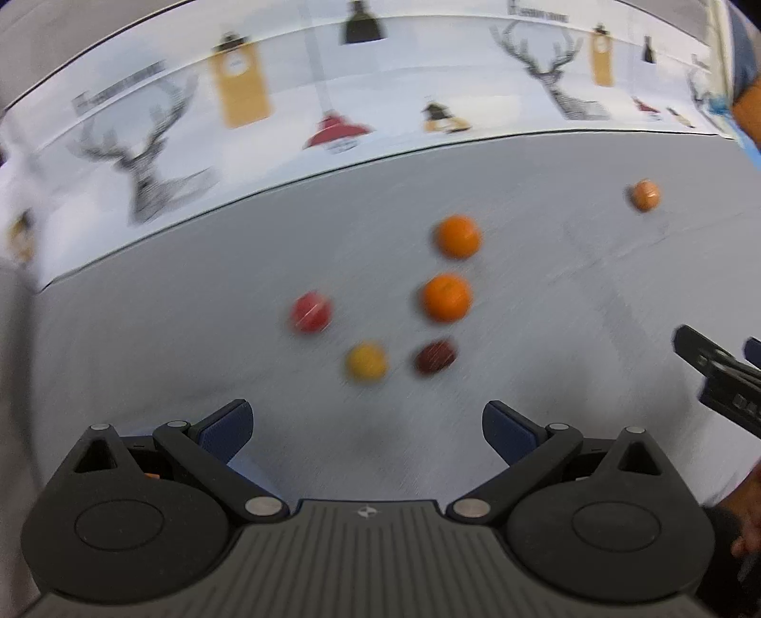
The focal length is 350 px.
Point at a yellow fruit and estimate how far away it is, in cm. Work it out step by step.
Location: (366, 362)
Edge pixels: (346, 369), (385, 357)
Size in pixels = sqrt((385 - 346)**2 + (369 - 357)**2) = 41 px
True size ~ 3.0 cm
Distance from the camera = focal length * true size / size in pixels = 350 * 3.0 / 41 = 25.6 cm
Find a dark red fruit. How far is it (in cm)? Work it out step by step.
Location: (434, 357)
Edge pixels: (415, 368), (453, 347)
Size in pixels = sqrt((453 - 415)**2 + (368 - 347)**2) = 43 px
True size ~ 3.1 cm
Distance from the camera = focal length * true size / size in pixels = 350 * 3.1 / 43 = 25.2 cm
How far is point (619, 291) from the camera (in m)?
0.274
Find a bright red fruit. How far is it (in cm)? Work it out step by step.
Location: (311, 312)
Edge pixels: (302, 333), (321, 294)
Size in pixels = sqrt((321 - 302)**2 + (333 - 294)**2) = 43 px
True size ~ 3.3 cm
Distance from the camera = focal length * true size / size in pixels = 350 * 3.3 / 43 = 26.9 cm
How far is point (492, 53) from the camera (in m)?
0.390
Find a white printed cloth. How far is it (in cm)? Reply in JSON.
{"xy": [390, 90], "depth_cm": 39.6}
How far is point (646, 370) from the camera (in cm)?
23.6
